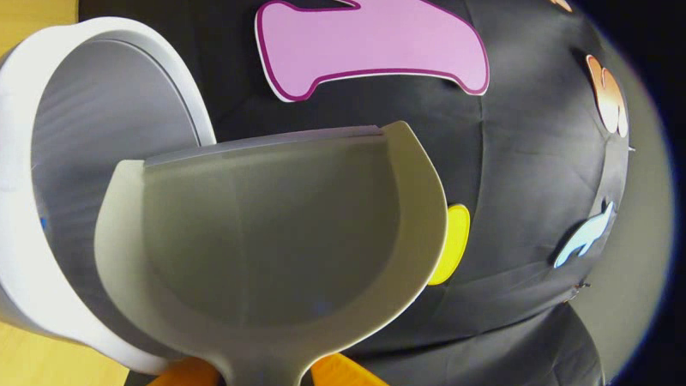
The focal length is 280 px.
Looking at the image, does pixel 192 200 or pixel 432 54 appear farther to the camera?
pixel 432 54

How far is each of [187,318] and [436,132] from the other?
326 mm

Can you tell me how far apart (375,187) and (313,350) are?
0.378ft

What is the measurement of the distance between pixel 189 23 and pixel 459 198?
42.2 centimetres

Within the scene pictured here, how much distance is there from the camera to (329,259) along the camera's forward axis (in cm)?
15.5

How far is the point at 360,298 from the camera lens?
145 mm

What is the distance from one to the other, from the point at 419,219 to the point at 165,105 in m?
0.217

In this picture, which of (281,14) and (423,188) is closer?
(423,188)

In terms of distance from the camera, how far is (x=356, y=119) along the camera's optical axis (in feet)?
1.011

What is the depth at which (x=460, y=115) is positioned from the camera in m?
0.311

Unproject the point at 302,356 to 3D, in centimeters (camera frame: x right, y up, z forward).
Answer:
(-1.3, -8.2, 10.2)

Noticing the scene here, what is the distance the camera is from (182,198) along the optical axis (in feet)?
0.529

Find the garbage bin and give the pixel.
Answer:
[5, 187]

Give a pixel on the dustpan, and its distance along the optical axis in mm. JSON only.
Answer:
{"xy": [263, 246], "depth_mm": 155}

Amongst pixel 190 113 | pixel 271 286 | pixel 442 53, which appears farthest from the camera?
pixel 442 53

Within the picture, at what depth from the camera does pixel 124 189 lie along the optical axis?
14.3 centimetres

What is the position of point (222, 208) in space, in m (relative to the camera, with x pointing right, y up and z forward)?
(-0.076, -0.011, 0.162)

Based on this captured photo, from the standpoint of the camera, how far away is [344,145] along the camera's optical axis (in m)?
0.185

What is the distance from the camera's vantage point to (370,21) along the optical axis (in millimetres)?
260
